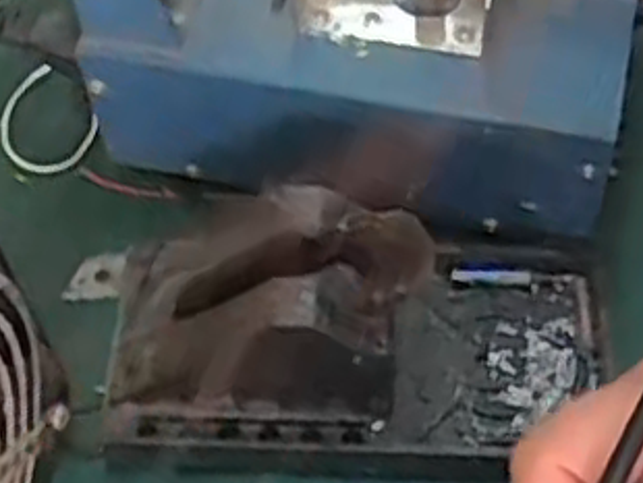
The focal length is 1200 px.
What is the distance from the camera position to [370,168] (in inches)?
16.06

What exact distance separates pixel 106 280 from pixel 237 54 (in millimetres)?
97

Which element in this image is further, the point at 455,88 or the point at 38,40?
the point at 38,40

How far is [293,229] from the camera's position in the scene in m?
0.353

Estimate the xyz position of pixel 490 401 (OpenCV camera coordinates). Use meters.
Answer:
(0.054, 0.050, 0.389)

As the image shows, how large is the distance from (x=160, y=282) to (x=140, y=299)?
0.034 ft

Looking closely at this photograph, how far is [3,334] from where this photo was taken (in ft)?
1.068

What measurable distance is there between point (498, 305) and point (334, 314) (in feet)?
0.287

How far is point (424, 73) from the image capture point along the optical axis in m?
0.381

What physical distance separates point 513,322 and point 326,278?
0.301 ft

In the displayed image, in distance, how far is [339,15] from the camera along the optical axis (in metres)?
0.390

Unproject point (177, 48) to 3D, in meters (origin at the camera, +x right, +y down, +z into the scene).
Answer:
(-0.047, -0.064, 0.392)

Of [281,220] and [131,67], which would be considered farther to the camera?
[131,67]

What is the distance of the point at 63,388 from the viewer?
389 millimetres

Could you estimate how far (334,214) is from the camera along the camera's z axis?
13.77 inches

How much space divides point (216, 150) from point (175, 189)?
29 mm

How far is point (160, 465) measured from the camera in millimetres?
386

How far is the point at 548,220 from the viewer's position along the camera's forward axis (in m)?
0.405

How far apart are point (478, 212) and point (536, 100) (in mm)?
55

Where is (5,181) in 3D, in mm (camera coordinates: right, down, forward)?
(-120, -23, 453)

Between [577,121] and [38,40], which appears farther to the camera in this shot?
[38,40]
